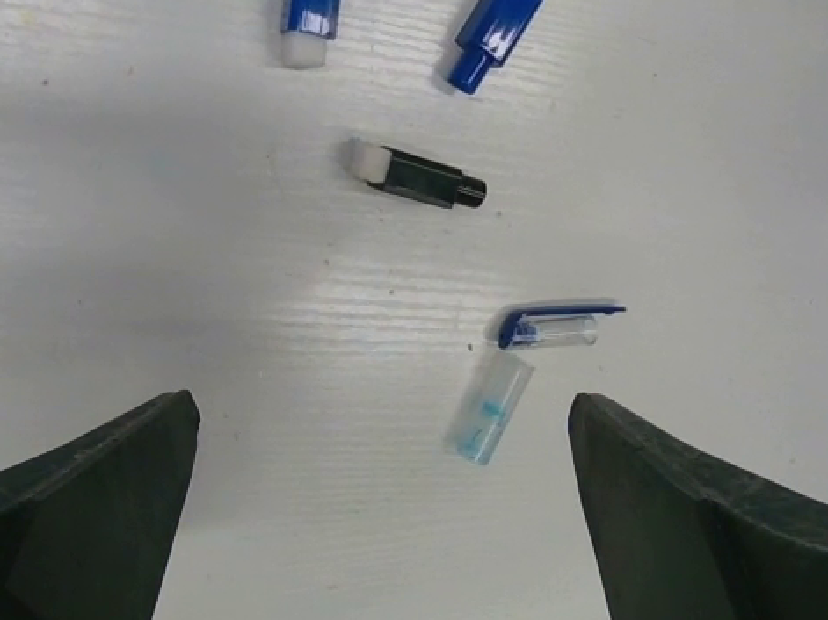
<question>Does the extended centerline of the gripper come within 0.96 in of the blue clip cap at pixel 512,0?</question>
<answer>no</answer>
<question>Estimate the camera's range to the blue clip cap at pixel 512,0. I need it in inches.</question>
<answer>7</answer>
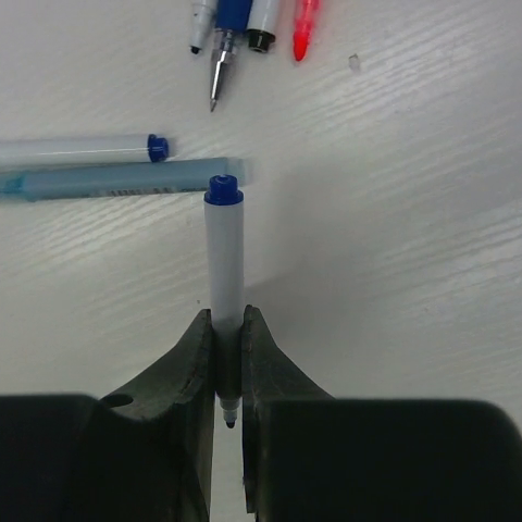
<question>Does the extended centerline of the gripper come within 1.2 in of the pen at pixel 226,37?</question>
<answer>no</answer>
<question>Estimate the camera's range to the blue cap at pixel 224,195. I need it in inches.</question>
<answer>4</answer>
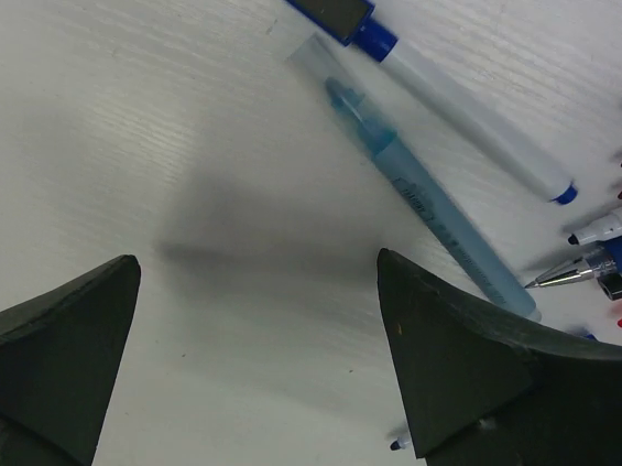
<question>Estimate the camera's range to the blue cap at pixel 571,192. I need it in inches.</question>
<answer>5</answer>
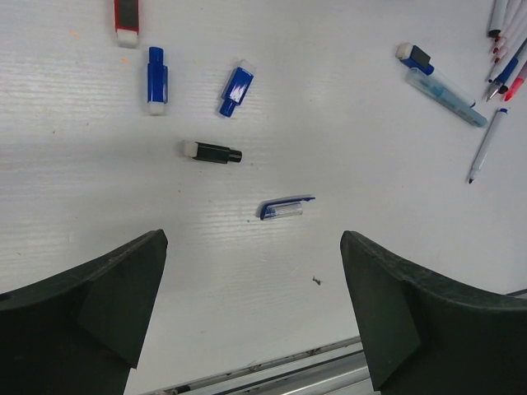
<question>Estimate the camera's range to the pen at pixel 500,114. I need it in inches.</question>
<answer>14</answer>
